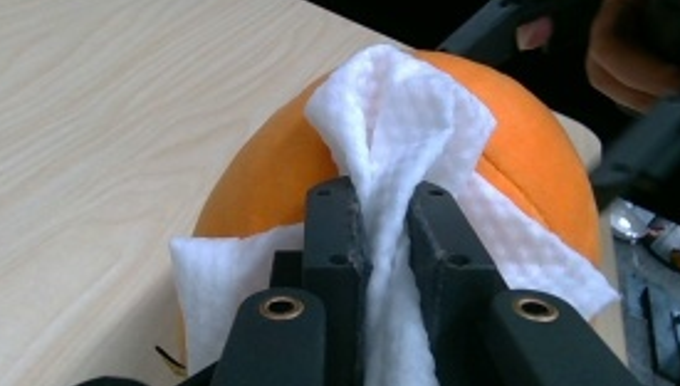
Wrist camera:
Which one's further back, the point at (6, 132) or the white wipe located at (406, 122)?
The point at (6, 132)

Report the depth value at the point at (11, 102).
26.6 cm

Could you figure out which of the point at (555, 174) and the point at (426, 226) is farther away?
The point at (555, 174)

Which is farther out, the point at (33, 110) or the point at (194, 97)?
The point at (194, 97)

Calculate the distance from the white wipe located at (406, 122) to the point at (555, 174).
3.8 cm

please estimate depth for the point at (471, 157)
10.8 cm

